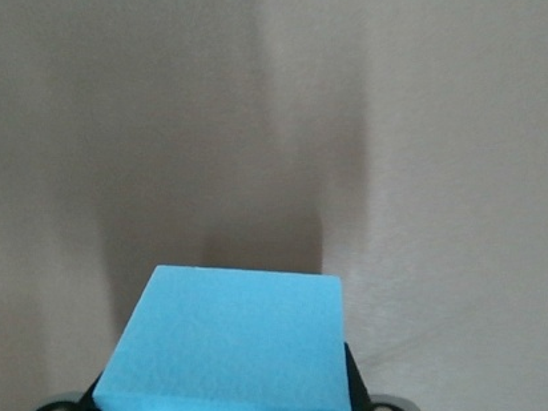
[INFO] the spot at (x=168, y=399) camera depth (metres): 0.11
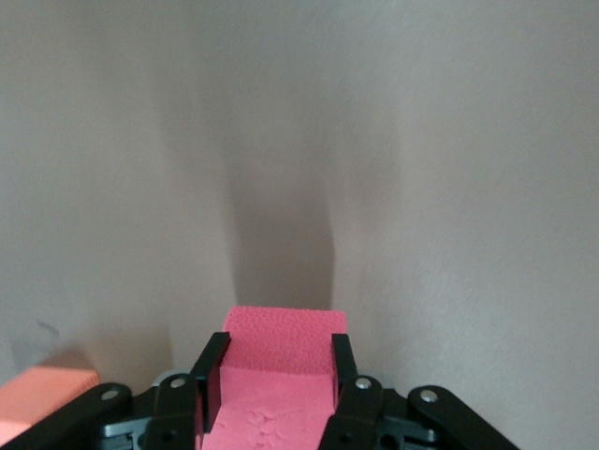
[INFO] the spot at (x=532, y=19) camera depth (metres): 0.19
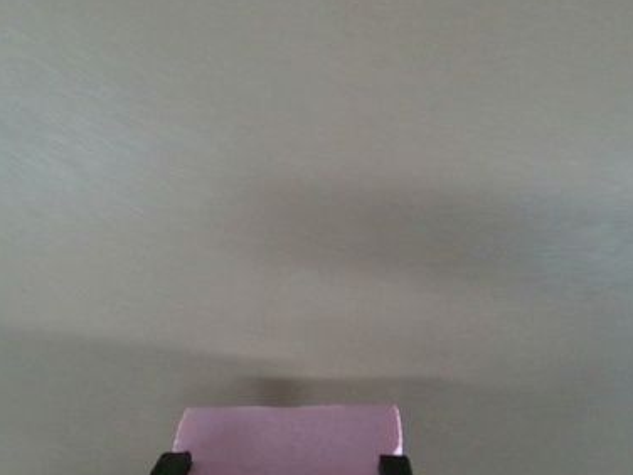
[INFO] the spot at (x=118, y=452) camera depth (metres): 0.24
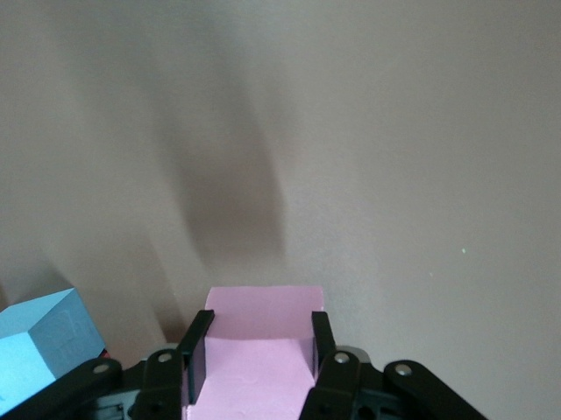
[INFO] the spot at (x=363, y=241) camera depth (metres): 0.28
